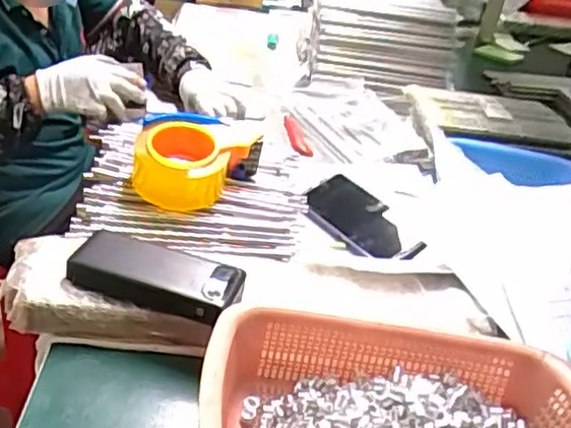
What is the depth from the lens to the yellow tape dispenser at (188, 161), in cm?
73.6
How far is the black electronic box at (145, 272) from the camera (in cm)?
60.9
